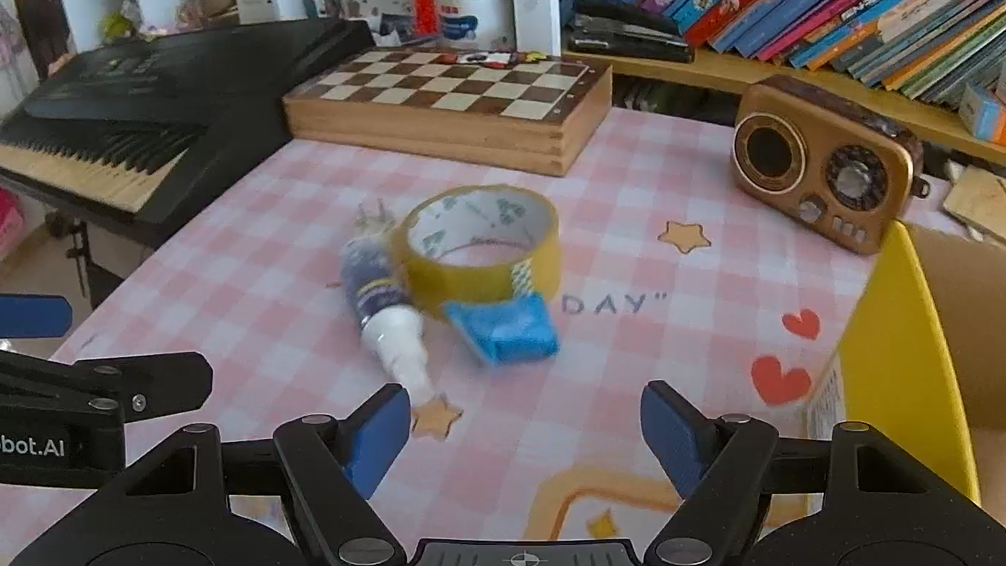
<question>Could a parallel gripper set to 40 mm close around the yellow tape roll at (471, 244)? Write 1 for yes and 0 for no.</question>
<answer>0</answer>
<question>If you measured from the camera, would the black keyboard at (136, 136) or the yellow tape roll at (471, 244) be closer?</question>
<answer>the yellow tape roll</answer>
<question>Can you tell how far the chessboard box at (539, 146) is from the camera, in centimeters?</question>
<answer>39.7 cm</answer>
